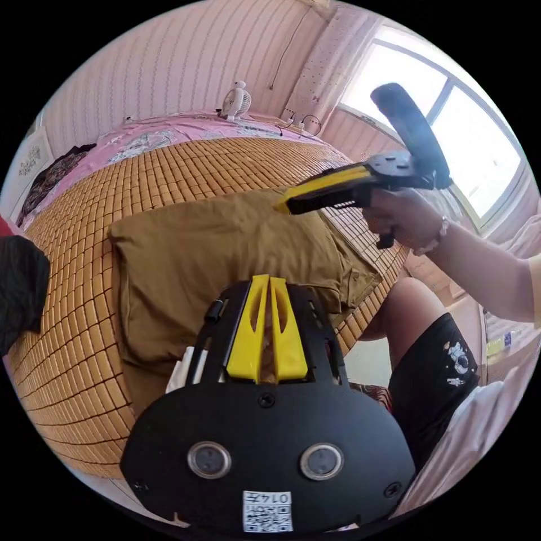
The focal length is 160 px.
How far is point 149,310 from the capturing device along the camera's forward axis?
0.180 m

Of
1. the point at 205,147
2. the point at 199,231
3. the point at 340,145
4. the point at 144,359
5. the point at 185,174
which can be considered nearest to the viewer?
the point at 144,359

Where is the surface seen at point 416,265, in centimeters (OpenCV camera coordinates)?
(150.8, -10.6, 126.7)

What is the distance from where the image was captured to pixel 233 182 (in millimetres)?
367

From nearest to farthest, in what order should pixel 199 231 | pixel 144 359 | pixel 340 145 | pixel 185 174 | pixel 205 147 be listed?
pixel 144 359
pixel 199 231
pixel 185 174
pixel 205 147
pixel 340 145

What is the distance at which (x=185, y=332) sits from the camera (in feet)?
0.599

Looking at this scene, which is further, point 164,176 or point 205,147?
point 205,147

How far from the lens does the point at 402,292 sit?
34.1 cm

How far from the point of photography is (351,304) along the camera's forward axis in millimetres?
276

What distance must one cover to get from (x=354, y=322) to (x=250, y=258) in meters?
0.221

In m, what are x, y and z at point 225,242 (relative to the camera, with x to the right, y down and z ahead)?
(-0.084, -0.058, 0.269)

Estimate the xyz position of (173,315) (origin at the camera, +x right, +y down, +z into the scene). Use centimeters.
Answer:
(-13.7, 5.5, 18.8)

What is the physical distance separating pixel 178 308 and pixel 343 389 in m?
0.216

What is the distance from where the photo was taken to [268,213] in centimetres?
33.2

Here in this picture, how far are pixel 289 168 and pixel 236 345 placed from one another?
1.997 ft

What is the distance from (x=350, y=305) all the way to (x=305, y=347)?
242 mm

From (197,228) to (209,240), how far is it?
40mm

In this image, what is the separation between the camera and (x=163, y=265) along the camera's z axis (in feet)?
0.706

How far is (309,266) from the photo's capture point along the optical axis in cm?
29.2

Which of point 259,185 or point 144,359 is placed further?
point 259,185

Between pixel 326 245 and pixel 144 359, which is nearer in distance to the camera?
pixel 144 359

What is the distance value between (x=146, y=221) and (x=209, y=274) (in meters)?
0.182

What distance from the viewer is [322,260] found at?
0.309m
